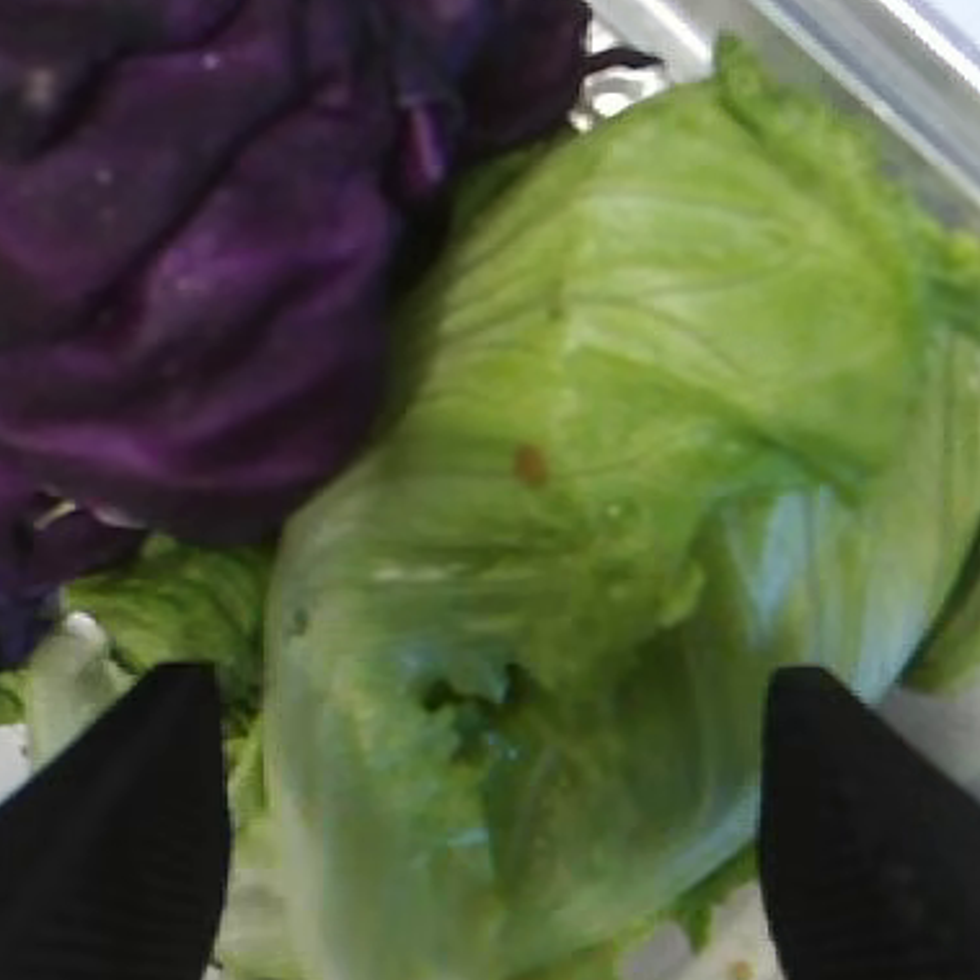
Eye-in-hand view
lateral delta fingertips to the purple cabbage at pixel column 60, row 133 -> 3.7 cm to the left
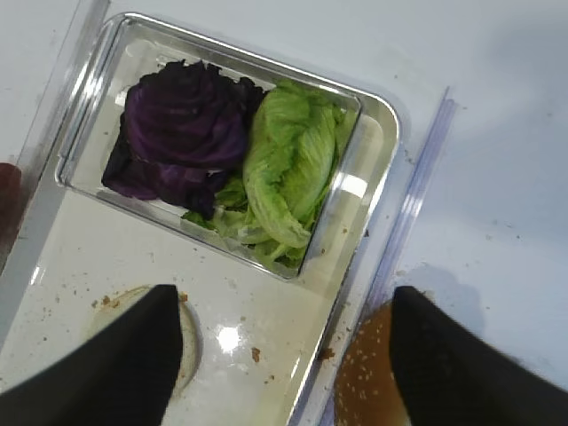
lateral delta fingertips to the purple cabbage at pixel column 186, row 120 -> 6.8 cm to the left
